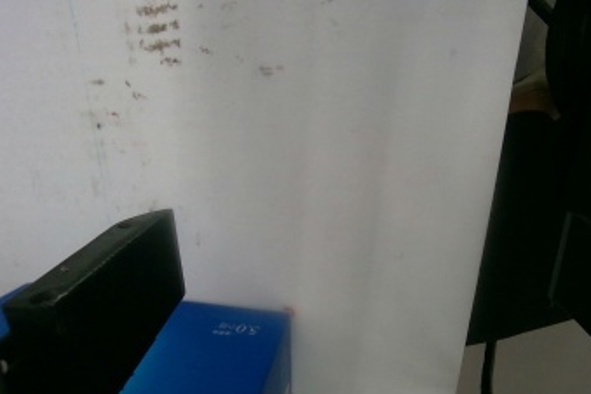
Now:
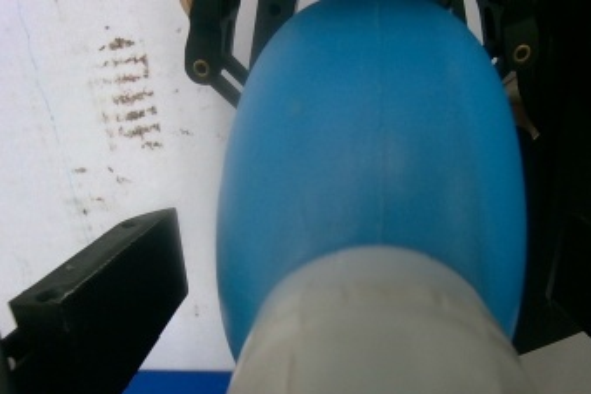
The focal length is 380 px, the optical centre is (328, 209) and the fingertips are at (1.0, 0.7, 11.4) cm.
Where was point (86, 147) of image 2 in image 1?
[106, 58]
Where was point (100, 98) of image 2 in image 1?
[124, 8]
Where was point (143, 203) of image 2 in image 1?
[157, 122]
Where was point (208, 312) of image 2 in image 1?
[209, 243]
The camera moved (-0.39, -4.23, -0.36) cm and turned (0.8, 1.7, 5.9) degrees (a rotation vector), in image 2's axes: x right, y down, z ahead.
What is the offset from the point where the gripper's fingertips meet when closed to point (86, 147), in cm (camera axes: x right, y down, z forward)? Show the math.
In image 1: (106, 58)
Lens distortion: small
Corrected for the turn = (106, 58) rotated by (-0.8, -1.7, -5.9) degrees = (77, 86)
Parallax in y = 86 − 147 = -61 px
Pixels from centre = 86 − 209 = -123 px
Depth = (focal length × move down − pixels from centre × move ahead) / parallax = (380 × (-4.23) − (-123) × (-0.36)) / (-61) = (-1607.4 − 44.28) / (-61) = -1651.68 / (-61) = 27.1 cm
Right of the camera ≈ -17.5 cm
Down from the camera ≈ -4.5 cm
Offset = (right, down, depth) − fingertips = (-17.5, -4.5, 27.1) − (1.0, 0.7, 11.4) = (-18.5, -5.2, 15.7) cm
Would the fingertips close on that exact spot? no
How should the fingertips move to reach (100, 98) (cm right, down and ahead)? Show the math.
In image 1: (124, 8)
Lens distortion: small
Corrected for the turn = (124, 8) rotated by (-0.8, -1.7, -5.9) degrees = (91, 34)
Parallax in y = 34 − 98 = -64 px
Pixels from centre = 34 − 209 = -175 px
Depth = (focal length × move down − pixels from centre × move ahead) / parallax = (380 × (-4.23) − (-175) × (-0.36)) / (-64) = (-1607.4 − 63) / (-64) = -1670.4 / (-64) = 26.1 cm
Right of the camera ≈ -15.8 cm
Down from the camera ≈ -7.7 cm
Offset = (right, down, depth) − fingertips = (-15.8, -7.7, 26.1) − (1.0, 0.7, 11.4) = (-16.8, -8.4, 14.7) cm
Would the fingertips close on that exact spot? no
